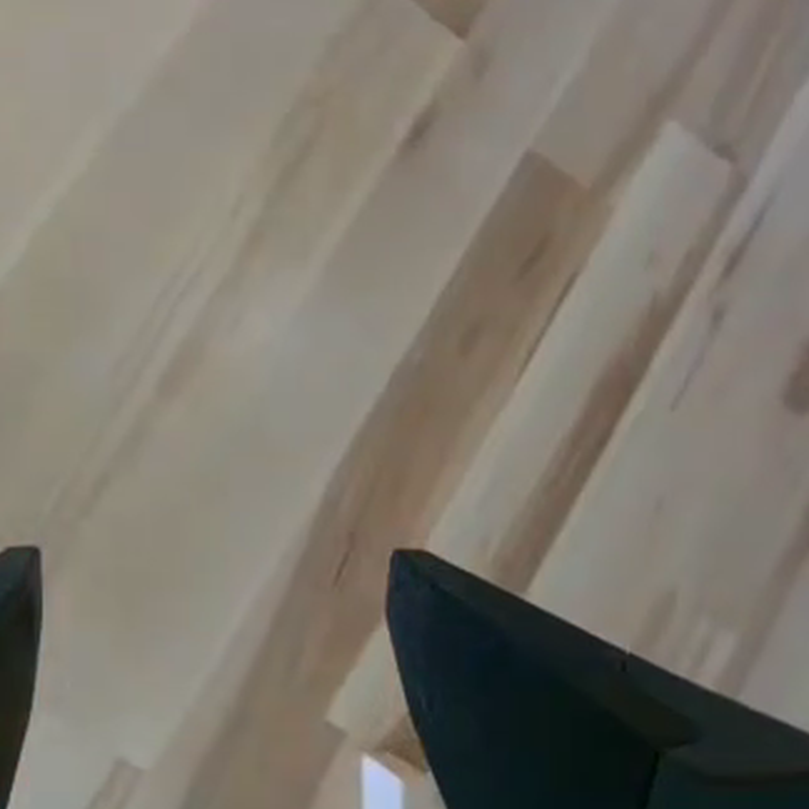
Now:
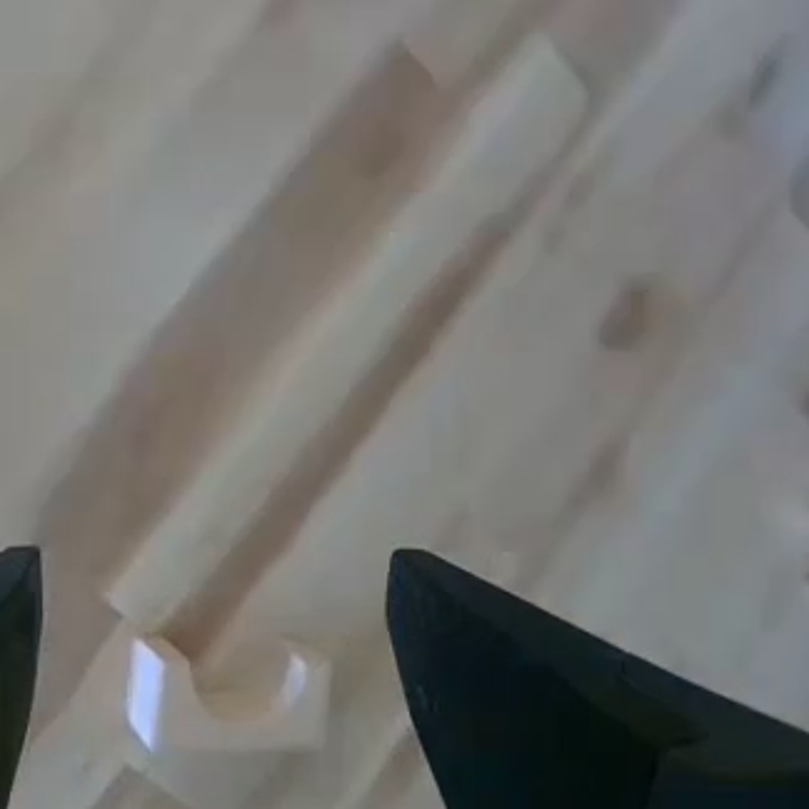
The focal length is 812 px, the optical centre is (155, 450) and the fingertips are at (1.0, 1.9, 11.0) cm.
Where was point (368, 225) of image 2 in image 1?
[531, 327]
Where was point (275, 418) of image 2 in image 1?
[469, 522]
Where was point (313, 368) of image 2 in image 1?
[498, 469]
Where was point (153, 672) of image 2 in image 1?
[393, 790]
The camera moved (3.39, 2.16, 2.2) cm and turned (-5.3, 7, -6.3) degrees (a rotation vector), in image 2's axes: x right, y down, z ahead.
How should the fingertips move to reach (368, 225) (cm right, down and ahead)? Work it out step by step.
In image 1: (531, 327)
Lens distortion: small
Corrected for the turn = (531, 327) rotated by (5.3, -7, 6.3) degrees = (436, 292)
Disparity in x = 436 - 368 = 68 px
Pixels from centre = 436 - 155 = 281 px
Depth = (focal length × move right - pixels from centre × move ahead) / disparity = (812 × 3.39 - 281 × 2.2) / 68 = (2752.68 - 618.2) / 68 = 2134.48 / 68 = 31.4 cm
Right of the camera = (x - centre x) × depth / focal length = (368 - 155) × 31.4 / 812 = 8.2 cm
Down from the camera = (y - centre y) × depth / focal length = (225 - 450) × 31.4 / 812 = -8.7 cm
Offset = (right, down, depth) - fingertips = (8.2, -8.7, 31.4) - (1.0, 1.9, 11.0) = (7.2, -10.6, 20.4) cm
If I closed now, would that point be between the fingertips? no
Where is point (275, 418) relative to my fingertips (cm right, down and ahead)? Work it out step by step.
In image 1: (469, 522)
Lens distortion: small
Corrected for the turn = (469, 522) rotated by (5.3, -7, 6.3) degrees = (353, 473)
Disparity in x = 353 - 275 = 78 px
Pixels from centre = 353 - 155 = 198 px
Depth = (focal length × move right - pixels from centre × move ahead) / disparity = (812 × 3.39 - 198 × 2.2) / 78 = (2752.68 - 435.6) / 78 = 2317.08 / 78 = 29.7 cm
Right of the camera = (x - centre x) × depth / focal length = (275 - 155) × 29.7 / 812 = 4.4 cm
Down from the camera = (y - centre y) × depth / focal length = (418 - 450) × 29.7 / 812 = -1.2 cm
Offset = (right, down, depth) - fingertips = (4.4, -1.2, 29.7) - (1.0, 1.9, 11.0) = (3.4, -3.1, 18.7) cm
If I closed now, would that point be between the fingertips? no
